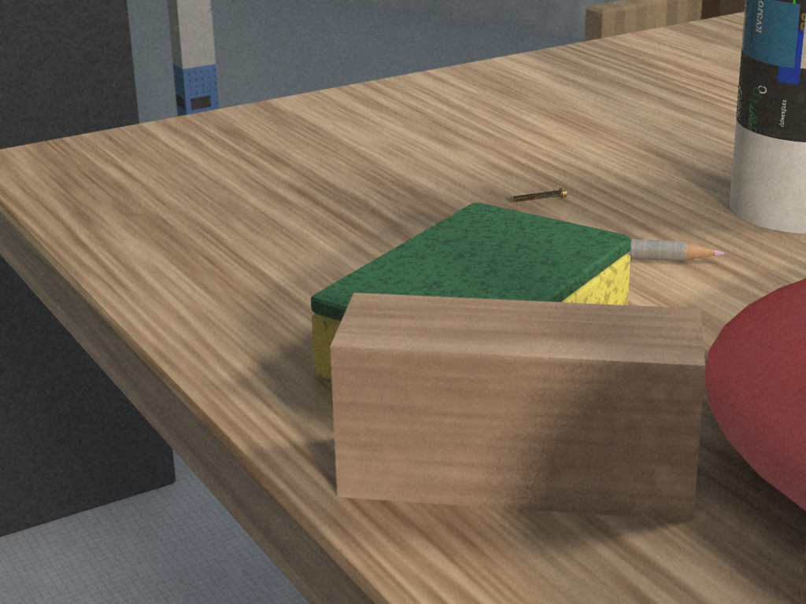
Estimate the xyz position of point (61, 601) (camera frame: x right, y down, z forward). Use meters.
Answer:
(-0.353, 0.309, 1.485)

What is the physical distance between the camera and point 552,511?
0.417 m

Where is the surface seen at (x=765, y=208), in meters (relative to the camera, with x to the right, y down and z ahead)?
(0.153, -0.039, 0.607)

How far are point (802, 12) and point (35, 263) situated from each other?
0.335 meters

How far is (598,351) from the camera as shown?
15.70 inches

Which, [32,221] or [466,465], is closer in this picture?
[466,465]

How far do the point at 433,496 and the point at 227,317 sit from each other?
0.150 metres

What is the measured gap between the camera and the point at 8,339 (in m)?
1.509

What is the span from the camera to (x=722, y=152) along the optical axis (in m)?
0.699

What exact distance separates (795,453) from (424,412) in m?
0.109

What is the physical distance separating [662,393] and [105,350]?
0.246 metres

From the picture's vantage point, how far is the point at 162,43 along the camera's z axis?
3.524 m

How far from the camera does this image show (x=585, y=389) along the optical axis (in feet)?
1.308

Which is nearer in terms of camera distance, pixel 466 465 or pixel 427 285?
pixel 466 465

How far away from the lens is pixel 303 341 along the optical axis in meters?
0.521

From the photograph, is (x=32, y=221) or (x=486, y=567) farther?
(x=32, y=221)

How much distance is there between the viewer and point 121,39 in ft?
4.775
